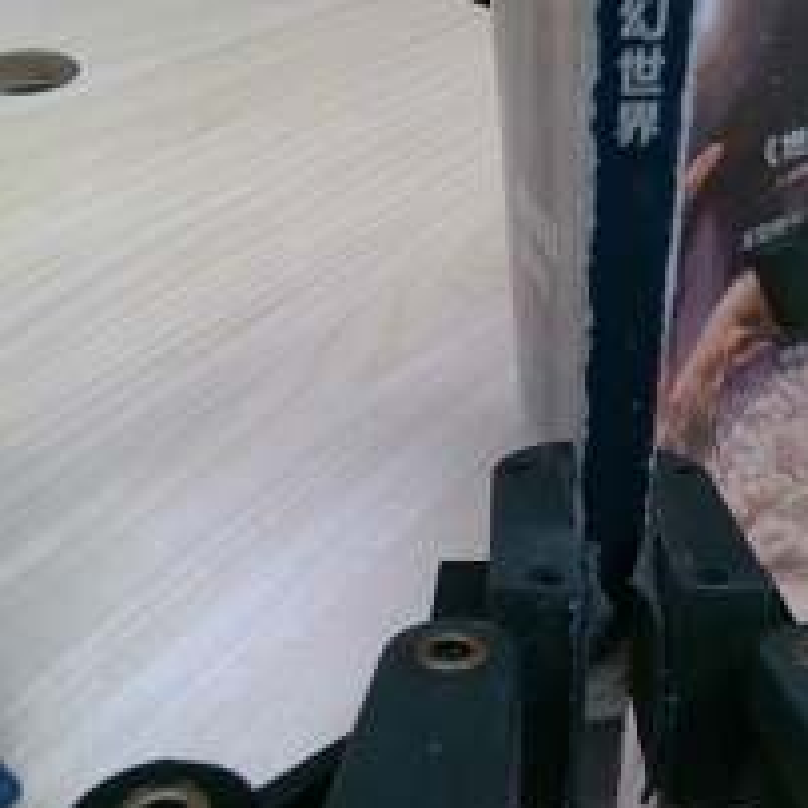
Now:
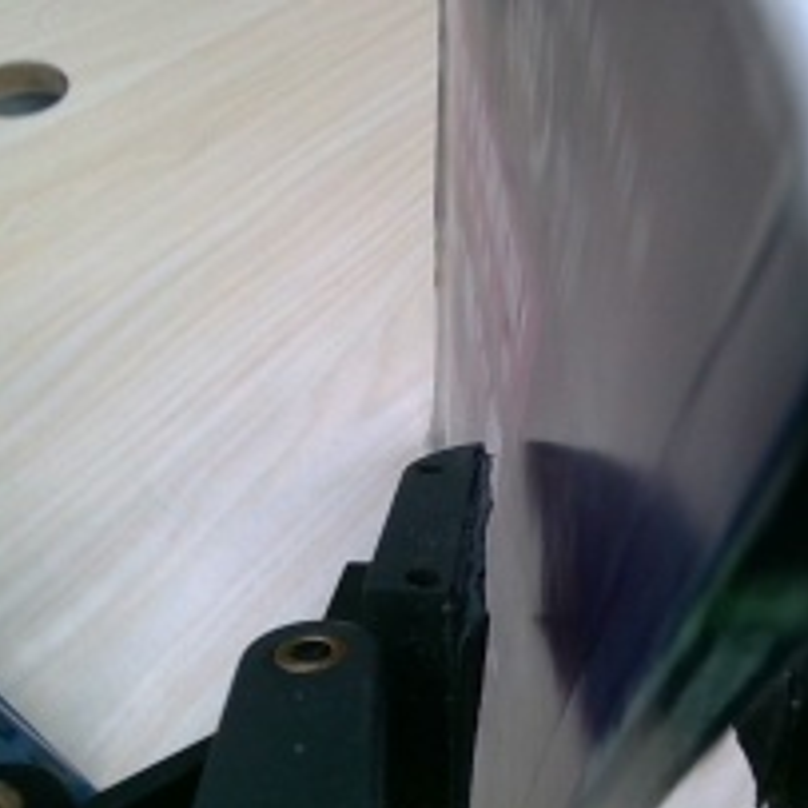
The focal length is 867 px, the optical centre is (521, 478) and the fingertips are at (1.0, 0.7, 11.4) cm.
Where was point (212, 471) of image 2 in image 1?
[193, 421]
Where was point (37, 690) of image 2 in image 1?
out of view
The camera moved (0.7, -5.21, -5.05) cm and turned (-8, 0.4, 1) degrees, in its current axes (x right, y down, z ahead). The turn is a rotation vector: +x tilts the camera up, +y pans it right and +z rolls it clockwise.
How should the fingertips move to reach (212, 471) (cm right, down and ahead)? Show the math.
Match in image 1: (193, 421)
Lens distortion: small
Without the rotation = (193, 421) rotated by (8, -0.4, -1) degrees = (178, 303)
Shift in y = 303 - 471 = -168 px
Pixels from centre = 303 - 478 = -175 px
Depth = (focal length × move down - pixels from centre × move ahead) / shift = (867 × (-5.21) - (-175) × (-5.05)) / (-168) = (-4517.07 - 883.75) / (-168) = -5400.82 / (-168) = 32.1 cm
Right of the camera = (x - centre x) × depth / focal length = (212 - 521) × 32.1 / 867 = -11.4 cm
Down from the camera = (y - centre y) × depth / focal length = (471 - 478) × 32.1 / 867 = -0.3 cm
Offset = (right, down, depth) - fingertips = (-11.4, -0.3, 32.1) - (1.0, 0.7, 11.4) = (-12.4, -1.0, 20.7) cm
If I closed now, would that point be between the fingertips? no
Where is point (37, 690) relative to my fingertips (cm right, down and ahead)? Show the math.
Match in image 1: out of view, so can't triangulate
Depth ≈ 27.1 cm
Right of the camera ≈ -15.3 cm
Down from the camera ≈ 6.7 cm
Offset = (right, down, depth) - fingertips = (-15.3, 6.7, 27.1) - (1.0, 0.7, 11.4) = (-16.3, 6.0, 15.7) cm
If I closed now, would that point be between the fingertips? no
